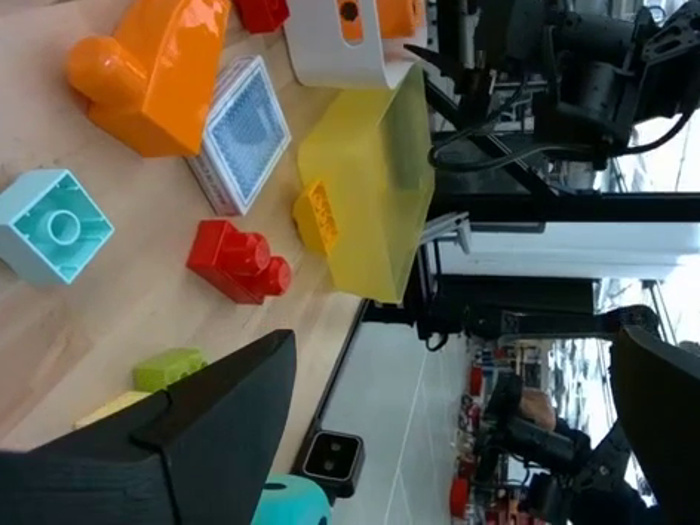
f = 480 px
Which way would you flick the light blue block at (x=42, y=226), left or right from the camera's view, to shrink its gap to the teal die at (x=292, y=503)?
Right

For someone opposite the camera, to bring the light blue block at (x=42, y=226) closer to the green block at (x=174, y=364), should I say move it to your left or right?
Left

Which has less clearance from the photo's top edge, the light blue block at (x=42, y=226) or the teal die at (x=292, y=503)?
The light blue block

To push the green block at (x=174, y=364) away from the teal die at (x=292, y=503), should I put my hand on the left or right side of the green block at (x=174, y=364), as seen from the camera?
Right

